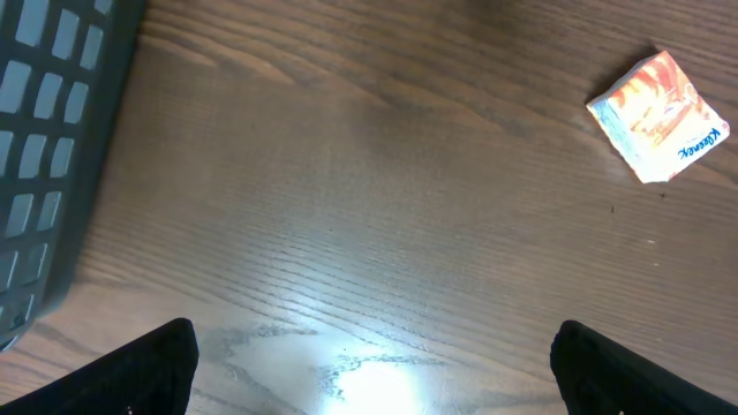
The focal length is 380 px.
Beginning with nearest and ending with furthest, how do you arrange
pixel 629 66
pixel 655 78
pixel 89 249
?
pixel 655 78 < pixel 629 66 < pixel 89 249

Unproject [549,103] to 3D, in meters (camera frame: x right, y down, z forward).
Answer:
(0.134, -0.080, 0.281)

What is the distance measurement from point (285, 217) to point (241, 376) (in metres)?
0.136

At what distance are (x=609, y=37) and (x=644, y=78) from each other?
5.0 centimetres

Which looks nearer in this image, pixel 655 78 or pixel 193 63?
pixel 655 78

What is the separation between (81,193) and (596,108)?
1.255 feet

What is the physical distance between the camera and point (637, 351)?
0.959ft

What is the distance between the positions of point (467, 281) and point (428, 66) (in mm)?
168

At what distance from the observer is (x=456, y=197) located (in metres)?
0.288

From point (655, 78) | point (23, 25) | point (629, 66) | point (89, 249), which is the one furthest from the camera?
point (89, 249)

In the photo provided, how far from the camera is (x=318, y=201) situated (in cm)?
29.1

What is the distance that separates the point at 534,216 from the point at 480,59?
0.413ft

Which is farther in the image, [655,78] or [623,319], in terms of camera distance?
[623,319]

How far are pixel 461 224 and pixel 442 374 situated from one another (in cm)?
12.1

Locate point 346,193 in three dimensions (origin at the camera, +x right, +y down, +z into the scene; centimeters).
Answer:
(-2.0, -1.2, 29.0)

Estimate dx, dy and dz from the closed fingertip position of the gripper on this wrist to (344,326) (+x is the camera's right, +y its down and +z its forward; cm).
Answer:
(-2.1, 6.0, 20.3)

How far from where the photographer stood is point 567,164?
284mm

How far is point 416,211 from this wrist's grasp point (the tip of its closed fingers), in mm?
200

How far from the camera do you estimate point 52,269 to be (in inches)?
10.63

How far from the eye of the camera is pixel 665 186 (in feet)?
0.927

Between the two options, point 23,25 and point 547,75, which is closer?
point 23,25

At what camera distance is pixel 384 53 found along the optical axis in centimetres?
28.1

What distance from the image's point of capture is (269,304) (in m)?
0.298

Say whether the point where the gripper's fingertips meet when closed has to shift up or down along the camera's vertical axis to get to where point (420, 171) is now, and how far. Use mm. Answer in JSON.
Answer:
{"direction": "up", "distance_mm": 62}

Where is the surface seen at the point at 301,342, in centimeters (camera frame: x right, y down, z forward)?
(-5.6, 10.8, 30.0)

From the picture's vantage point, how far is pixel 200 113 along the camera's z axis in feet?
0.945

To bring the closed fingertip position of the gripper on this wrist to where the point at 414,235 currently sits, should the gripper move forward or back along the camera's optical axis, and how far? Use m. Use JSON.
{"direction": "forward", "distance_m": 0.196}
